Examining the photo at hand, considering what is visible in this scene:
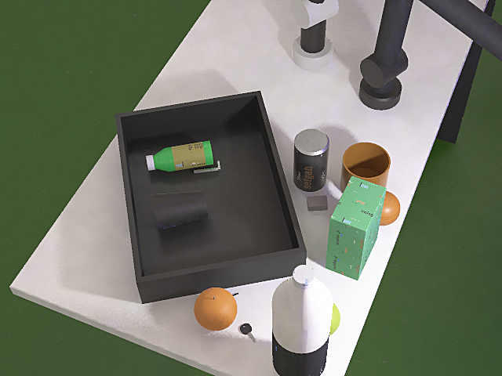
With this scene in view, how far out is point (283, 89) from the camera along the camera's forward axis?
5.584ft

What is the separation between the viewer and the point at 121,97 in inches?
105.16

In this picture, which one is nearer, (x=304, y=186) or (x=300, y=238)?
(x=300, y=238)

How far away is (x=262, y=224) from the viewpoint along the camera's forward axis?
4.872ft

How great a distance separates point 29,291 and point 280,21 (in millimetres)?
860

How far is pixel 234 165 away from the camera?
5.162 feet

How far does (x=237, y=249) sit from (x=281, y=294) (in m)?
0.359

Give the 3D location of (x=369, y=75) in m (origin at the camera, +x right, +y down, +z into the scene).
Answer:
(0.243, -0.232, 1.606)

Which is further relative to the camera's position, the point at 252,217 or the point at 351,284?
the point at 252,217

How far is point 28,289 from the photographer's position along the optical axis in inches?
55.74

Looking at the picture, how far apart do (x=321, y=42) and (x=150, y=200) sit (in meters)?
0.519

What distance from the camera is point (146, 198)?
5.018ft

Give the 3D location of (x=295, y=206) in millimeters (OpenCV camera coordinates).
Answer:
(86, 36, 1512)

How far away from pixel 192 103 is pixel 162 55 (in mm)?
1264

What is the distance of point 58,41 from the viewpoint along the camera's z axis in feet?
9.355

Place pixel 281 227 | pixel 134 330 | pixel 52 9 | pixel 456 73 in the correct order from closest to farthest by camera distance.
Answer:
pixel 134 330
pixel 281 227
pixel 456 73
pixel 52 9

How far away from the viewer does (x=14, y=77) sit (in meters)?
2.742
